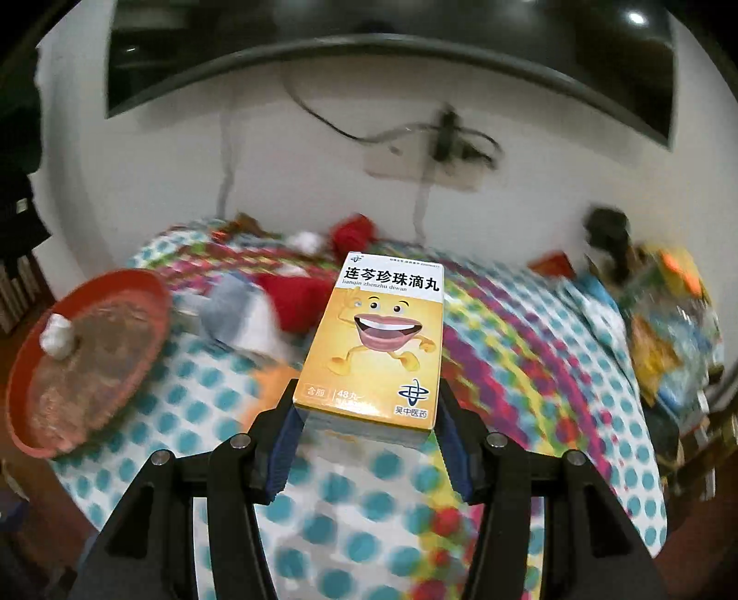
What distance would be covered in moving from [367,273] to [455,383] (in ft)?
0.604

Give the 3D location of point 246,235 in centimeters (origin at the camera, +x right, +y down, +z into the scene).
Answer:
(-21.4, -13.8, 46.5)

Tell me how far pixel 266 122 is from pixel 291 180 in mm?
109

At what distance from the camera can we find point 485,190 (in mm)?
370

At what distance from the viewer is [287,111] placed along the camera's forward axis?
0.333 m

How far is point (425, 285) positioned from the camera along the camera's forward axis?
12.7cm

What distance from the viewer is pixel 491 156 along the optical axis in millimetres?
333

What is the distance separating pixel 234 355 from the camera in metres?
0.282

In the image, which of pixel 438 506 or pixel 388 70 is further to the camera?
pixel 388 70

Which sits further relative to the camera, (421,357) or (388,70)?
(388,70)

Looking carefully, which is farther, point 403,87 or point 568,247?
point 568,247

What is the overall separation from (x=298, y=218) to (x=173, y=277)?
23.0cm

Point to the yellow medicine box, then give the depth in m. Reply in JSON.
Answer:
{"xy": [374, 342], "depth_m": 0.109}

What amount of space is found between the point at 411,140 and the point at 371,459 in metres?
0.368

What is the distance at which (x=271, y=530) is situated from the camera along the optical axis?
6.20 inches

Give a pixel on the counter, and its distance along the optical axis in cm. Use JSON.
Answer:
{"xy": [406, 499], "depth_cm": 18.6}

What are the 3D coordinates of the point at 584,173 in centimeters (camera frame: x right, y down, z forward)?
(31.5, -20.2, 28.7)

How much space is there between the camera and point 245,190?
1.443ft

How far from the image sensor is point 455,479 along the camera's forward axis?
7.4cm
